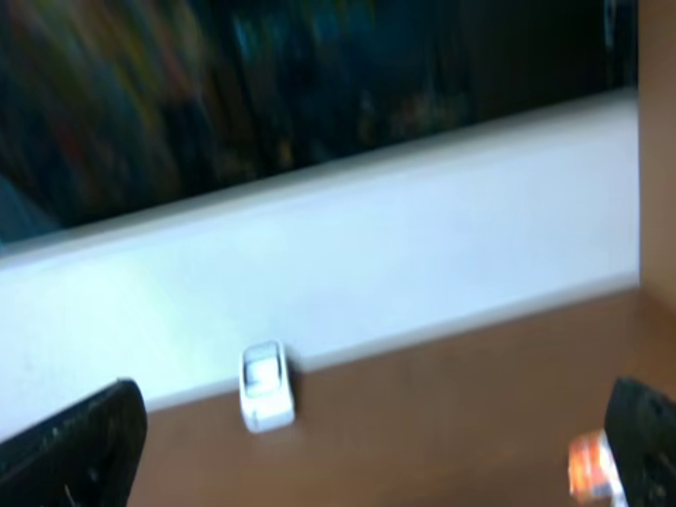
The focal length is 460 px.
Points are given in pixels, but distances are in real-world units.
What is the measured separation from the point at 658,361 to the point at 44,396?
3.742 ft

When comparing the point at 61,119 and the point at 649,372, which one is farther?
the point at 61,119

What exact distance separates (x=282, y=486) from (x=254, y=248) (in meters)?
0.400

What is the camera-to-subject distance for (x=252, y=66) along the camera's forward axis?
2.579 feet

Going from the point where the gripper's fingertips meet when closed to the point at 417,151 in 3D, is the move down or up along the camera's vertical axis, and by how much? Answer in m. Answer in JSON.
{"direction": "up", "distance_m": 0.217}

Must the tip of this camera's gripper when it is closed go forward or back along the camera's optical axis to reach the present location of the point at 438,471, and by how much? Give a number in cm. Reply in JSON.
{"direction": "forward", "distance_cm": 57.4}

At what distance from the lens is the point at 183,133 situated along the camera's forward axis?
0.819 meters

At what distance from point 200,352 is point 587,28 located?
37.12 inches

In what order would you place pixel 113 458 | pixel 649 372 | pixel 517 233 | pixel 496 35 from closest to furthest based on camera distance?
pixel 113 458
pixel 649 372
pixel 496 35
pixel 517 233

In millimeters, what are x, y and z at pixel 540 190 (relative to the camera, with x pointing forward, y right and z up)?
(832, 381, 118)

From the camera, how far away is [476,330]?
0.929 metres

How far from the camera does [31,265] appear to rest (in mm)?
836

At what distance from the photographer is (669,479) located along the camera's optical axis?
0.247ft

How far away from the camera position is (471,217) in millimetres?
844

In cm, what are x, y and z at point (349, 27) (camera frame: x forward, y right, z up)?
(77.2, 2.2, 38.4)

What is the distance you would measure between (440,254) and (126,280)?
22.91 inches

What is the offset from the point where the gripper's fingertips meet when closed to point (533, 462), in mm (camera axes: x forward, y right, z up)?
(540, 274, -266)

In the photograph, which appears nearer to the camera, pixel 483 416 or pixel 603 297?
pixel 483 416

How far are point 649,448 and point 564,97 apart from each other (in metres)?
0.894

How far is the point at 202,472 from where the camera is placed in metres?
0.799

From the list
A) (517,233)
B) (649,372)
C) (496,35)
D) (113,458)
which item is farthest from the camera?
(517,233)

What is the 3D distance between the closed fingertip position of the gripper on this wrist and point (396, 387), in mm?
791

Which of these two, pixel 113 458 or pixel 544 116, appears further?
pixel 544 116

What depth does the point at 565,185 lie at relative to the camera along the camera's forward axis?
83.2 centimetres

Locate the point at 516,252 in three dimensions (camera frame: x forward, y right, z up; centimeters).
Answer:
(87.9, 35.3, 0.1)

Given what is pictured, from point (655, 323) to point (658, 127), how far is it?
0.356 m

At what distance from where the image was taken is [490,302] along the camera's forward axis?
91.7 centimetres
